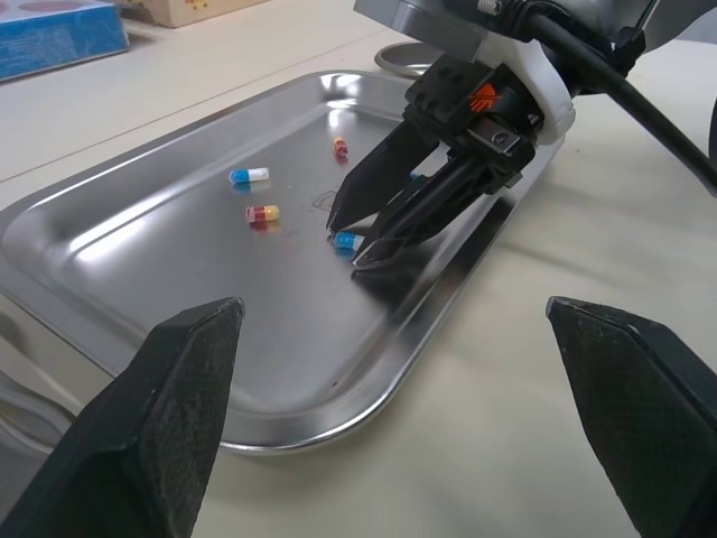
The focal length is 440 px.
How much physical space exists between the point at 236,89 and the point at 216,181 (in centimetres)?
15.8

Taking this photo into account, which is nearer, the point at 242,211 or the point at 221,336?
the point at 221,336

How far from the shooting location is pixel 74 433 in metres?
0.056

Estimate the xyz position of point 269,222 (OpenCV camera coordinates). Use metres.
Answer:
(-0.050, -0.024, 0.238)

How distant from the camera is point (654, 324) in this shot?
7.6 cm

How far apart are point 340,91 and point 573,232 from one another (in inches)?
8.96

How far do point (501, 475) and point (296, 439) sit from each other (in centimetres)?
6.6

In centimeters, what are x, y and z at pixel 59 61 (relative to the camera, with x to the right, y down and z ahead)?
(-29.7, -20.1, 42.8)

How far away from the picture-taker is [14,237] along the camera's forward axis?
0.604ft

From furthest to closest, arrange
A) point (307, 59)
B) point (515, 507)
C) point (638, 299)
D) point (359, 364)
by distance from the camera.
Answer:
point (307, 59) > point (638, 299) > point (359, 364) > point (515, 507)

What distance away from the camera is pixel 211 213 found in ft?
0.795

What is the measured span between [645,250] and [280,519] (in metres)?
0.216

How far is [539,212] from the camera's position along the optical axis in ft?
0.826

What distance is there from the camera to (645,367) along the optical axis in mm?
70

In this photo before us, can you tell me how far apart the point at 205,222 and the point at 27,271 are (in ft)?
0.276

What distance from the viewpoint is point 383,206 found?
0.205 metres

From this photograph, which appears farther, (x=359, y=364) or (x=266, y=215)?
(x=266, y=215)

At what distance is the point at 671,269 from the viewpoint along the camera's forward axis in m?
0.218

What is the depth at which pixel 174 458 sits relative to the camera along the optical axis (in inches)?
2.51

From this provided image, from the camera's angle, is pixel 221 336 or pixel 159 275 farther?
pixel 159 275

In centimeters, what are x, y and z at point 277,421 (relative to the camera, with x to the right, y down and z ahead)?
(-2.4, 4.3, 12.2)

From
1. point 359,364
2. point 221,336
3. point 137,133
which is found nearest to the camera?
point 221,336

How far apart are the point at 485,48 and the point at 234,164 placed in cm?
17.8
